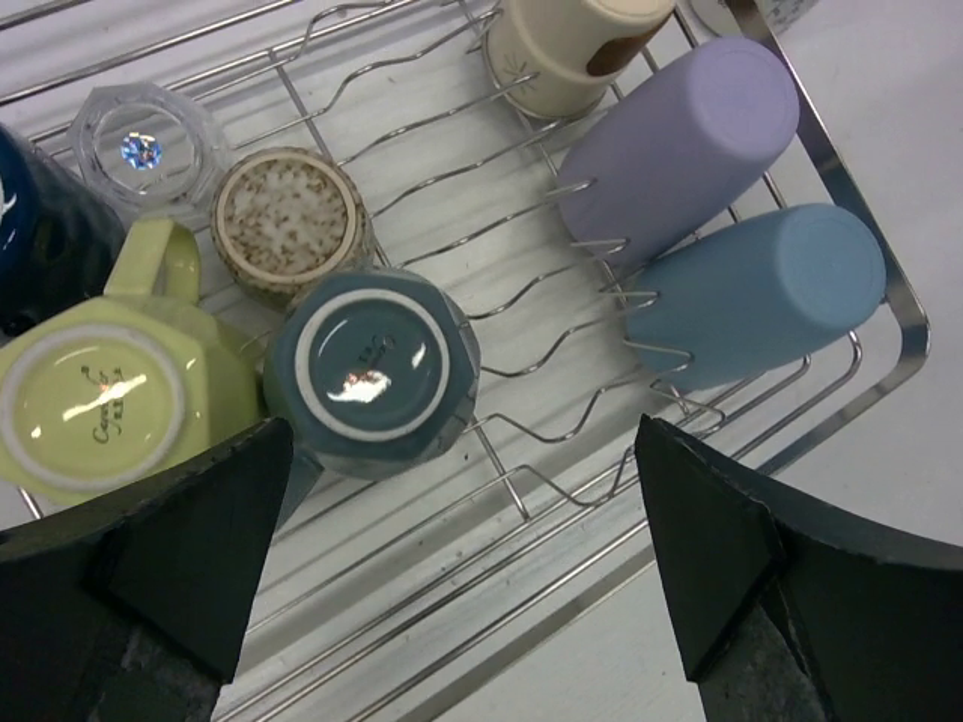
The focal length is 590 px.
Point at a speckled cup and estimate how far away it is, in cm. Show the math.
Location: (289, 217)
Edge pixels: (221, 257), (353, 184)
Size in pixels = √((353 − 221)² + (257 − 184)²) = 151 px
Actual size ≈ 6.3 cm
Distance from the camera = focal length × actual size ÷ size in pixels = 590 × 6.3 ÷ 151 = 24.6 cm
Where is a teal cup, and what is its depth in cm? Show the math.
Location: (372, 364)
Edge pixels: (265, 374), (477, 374)
Size in pixels = 477 − 265 = 212 px
Actual size ≈ 6.7 cm
Distance from the camera = focal length × actual size ÷ size in pixels = 590 × 6.7 ÷ 212 = 18.6 cm
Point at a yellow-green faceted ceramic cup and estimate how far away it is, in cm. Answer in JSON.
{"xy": [131, 382], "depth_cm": 17.0}
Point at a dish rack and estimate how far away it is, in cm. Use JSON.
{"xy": [410, 585], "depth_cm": 31.0}
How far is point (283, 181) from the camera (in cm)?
25.1
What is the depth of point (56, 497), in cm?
16.2
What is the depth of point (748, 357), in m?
0.256
